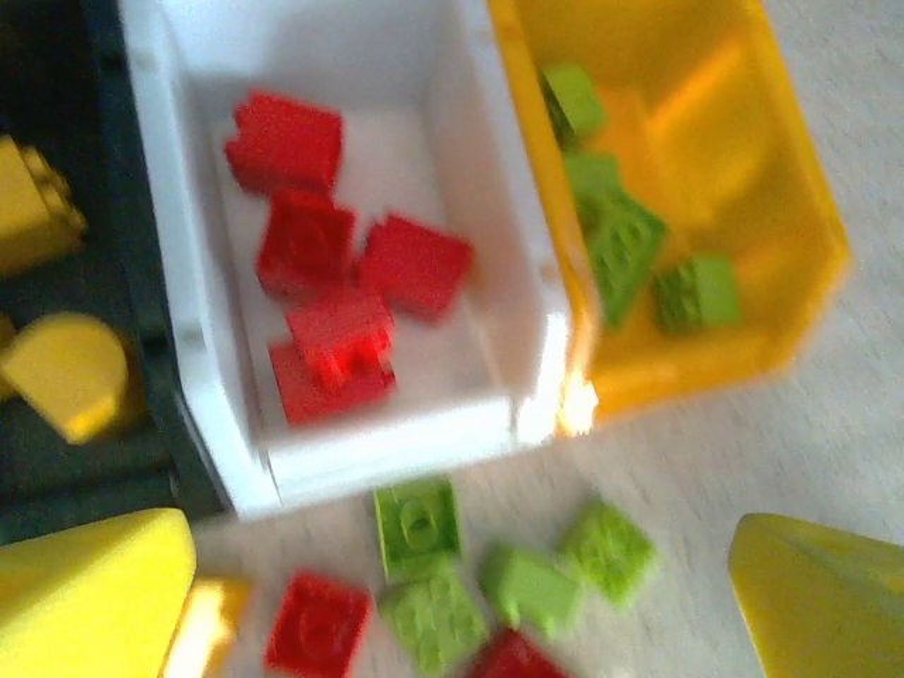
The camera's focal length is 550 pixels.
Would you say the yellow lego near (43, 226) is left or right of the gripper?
left
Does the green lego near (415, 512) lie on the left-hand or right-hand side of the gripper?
left
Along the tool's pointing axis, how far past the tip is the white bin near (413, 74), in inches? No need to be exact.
8 in
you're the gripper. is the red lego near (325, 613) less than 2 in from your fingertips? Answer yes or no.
no
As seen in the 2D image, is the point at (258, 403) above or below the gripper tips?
above
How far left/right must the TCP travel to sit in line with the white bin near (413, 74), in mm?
22 mm left
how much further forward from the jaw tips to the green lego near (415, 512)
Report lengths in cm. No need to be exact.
9 cm
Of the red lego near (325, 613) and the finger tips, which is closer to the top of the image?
the finger tips
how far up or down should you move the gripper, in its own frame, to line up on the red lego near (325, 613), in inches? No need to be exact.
4 in down
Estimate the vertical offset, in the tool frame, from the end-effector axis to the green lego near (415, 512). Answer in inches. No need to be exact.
3 in down
